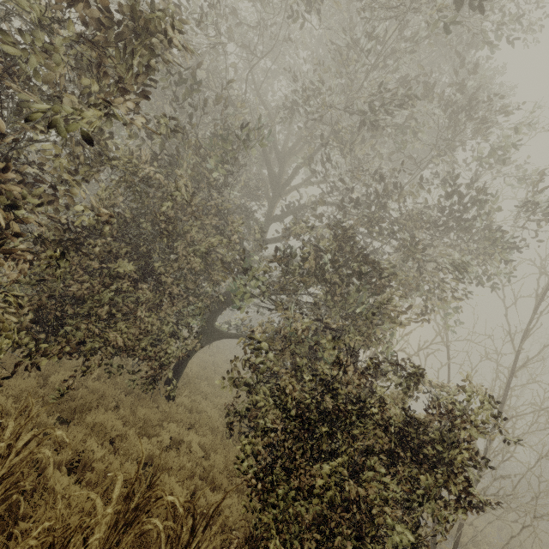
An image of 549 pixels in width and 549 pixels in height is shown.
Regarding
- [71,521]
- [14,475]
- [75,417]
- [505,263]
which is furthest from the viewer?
[505,263]

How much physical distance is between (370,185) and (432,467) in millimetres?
6254

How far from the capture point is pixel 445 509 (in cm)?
320

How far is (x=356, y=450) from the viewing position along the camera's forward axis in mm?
3723

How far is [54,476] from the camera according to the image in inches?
165

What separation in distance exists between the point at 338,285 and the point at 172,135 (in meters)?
4.70

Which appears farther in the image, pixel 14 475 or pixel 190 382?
pixel 190 382

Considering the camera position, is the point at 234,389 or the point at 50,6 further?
the point at 234,389

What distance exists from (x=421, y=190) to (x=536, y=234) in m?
6.75

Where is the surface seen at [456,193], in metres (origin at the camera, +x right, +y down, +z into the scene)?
(4.65, -2.07, 7.00)

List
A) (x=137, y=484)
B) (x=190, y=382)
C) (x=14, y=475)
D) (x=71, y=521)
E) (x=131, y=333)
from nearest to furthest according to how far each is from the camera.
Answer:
(x=14, y=475), (x=71, y=521), (x=137, y=484), (x=131, y=333), (x=190, y=382)

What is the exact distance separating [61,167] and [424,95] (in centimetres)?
802

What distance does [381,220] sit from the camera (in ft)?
21.9

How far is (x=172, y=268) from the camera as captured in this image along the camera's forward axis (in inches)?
251

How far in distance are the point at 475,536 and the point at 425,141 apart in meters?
12.7

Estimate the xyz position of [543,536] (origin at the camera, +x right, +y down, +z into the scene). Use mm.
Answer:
(15246, 14857, 15562)

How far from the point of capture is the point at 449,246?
723cm

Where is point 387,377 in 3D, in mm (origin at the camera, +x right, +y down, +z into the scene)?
(1726, 1568, 4199)

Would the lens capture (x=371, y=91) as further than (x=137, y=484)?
Yes

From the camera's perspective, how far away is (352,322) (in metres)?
6.03

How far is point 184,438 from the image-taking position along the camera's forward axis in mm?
7113

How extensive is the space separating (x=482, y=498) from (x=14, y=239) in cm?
645

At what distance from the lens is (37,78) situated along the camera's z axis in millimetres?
2787
